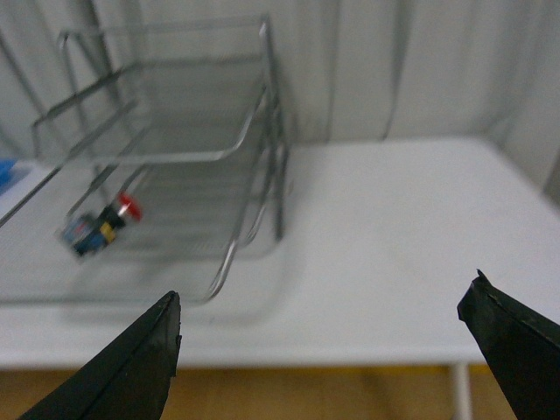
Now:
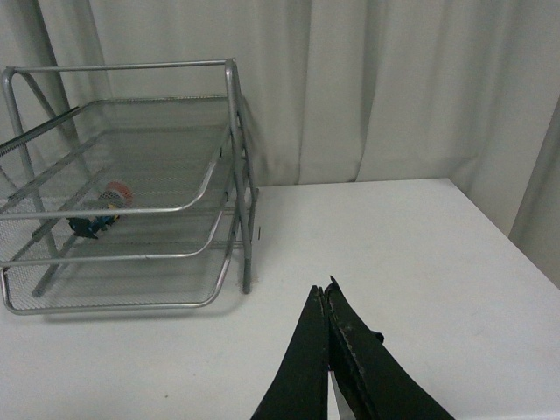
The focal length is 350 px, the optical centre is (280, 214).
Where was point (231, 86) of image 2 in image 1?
[265, 42]
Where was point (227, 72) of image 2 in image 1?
[262, 29]
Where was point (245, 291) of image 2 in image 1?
[279, 237]
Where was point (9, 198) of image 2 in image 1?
[72, 150]
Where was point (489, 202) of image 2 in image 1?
[523, 158]
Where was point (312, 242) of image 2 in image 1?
[342, 195]
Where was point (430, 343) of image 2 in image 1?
[452, 284]
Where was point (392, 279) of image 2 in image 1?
[418, 228]
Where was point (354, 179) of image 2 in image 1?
[385, 136]
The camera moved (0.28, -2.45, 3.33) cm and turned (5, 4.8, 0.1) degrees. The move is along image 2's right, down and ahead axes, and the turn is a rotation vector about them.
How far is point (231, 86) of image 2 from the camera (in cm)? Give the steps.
Same point in image 1: (265, 42)
Lens distortion: small
Without the rotation = (265, 42) rotated by (-5, -4.8, -0.1) degrees = (236, 77)
Shift in y = 77 - 86 = -9 px, too small to triangulate
Depth ≈ 43.0 cm
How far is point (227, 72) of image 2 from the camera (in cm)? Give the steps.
Same point in image 1: (262, 29)
Lens distortion: small
Without the rotation = (262, 29) rotated by (-5, -4.8, -0.1) degrees = (233, 65)
Shift in y = 65 - 72 = -7 px, too small to triangulate
Depth ≈ 42.5 cm
